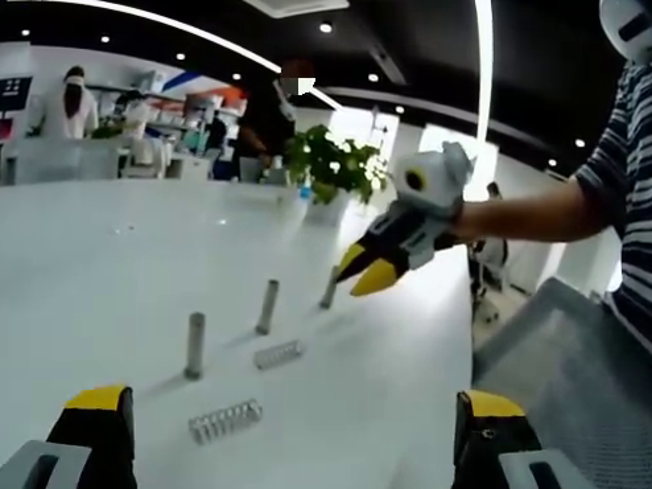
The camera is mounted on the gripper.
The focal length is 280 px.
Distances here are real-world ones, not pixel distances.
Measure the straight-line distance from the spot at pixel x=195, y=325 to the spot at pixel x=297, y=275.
0.28 m
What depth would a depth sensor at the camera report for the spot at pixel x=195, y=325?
0.17 m
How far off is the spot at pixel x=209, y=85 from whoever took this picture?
4.38 m
